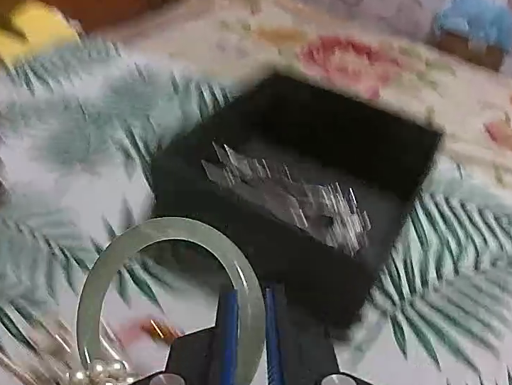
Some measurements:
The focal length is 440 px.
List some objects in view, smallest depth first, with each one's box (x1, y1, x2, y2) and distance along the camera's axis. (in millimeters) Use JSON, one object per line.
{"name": "silver jewelry", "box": [202, 143, 371, 255], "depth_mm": 263}
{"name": "black box", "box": [151, 73, 442, 328], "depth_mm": 297}

